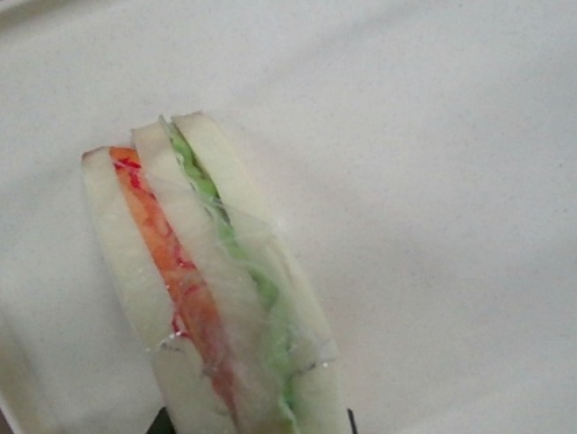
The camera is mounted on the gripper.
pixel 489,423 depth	21.1 centimetres
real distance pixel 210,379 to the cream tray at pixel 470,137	13.7 centimetres
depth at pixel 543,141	20.2 centimetres
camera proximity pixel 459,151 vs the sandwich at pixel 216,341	The sandwich at pixel 216,341
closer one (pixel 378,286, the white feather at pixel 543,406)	White feather not visible
